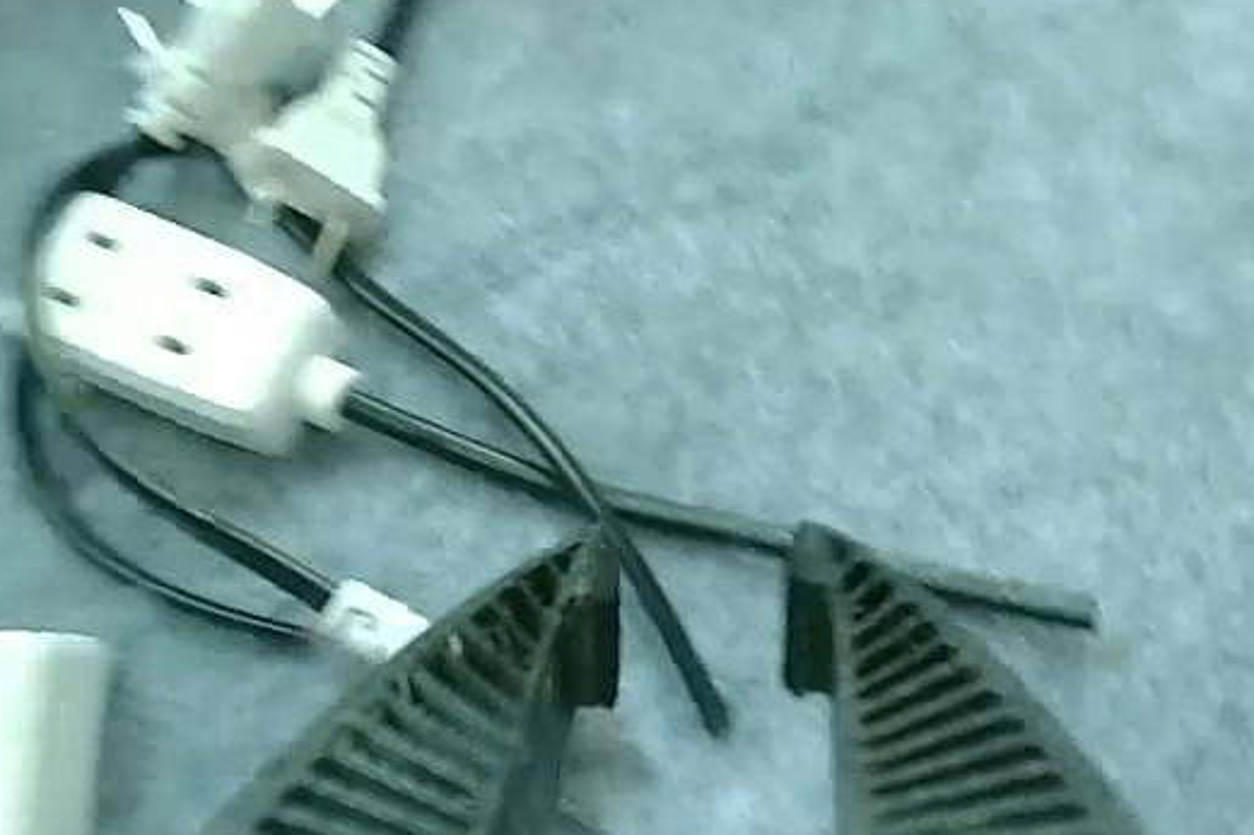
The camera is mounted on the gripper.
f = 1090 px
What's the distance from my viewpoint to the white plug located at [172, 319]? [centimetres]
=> It's 18.3 centimetres away.
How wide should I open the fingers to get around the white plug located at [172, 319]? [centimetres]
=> Just about 3.0 centimetres.
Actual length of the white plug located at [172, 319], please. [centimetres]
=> Approximately 5.7 centimetres.
